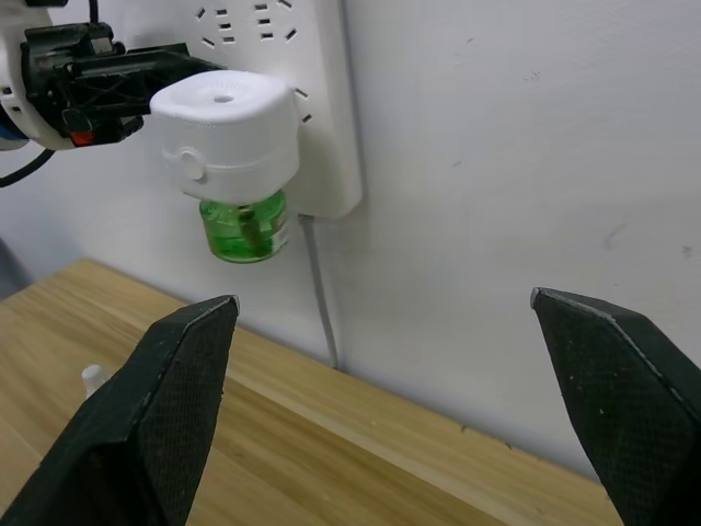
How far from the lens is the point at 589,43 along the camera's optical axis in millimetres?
168

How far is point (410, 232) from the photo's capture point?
27.1 centimetres

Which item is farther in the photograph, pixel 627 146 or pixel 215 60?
pixel 215 60

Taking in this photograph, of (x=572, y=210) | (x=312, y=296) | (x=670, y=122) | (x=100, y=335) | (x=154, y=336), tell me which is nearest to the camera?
(x=154, y=336)

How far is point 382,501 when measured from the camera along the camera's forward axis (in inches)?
11.33

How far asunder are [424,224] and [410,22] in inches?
4.39

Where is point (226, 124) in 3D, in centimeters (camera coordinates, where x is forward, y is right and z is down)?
(16.8, -5.1, -5.3)

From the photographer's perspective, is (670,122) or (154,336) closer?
(154,336)

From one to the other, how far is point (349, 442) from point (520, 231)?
0.674 ft

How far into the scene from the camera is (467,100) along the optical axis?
0.206m

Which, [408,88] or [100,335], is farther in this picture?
[100,335]

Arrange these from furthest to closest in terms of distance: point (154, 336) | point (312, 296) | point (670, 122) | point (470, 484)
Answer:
point (312, 296)
point (470, 484)
point (670, 122)
point (154, 336)

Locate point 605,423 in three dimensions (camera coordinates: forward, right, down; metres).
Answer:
(0.075, 0.045, 0.029)

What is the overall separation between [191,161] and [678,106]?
0.650 feet

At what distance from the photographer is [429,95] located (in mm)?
214

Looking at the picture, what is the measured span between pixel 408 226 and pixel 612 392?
0.202 metres

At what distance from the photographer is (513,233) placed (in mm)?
234

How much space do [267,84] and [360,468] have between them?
264 mm

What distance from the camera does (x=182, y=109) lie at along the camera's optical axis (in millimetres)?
169

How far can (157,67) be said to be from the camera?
19.6 cm

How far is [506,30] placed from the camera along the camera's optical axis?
0.594 feet

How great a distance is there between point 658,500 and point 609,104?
165mm

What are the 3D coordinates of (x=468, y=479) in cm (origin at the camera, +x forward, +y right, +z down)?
(29.4, 8.1, 15.5)
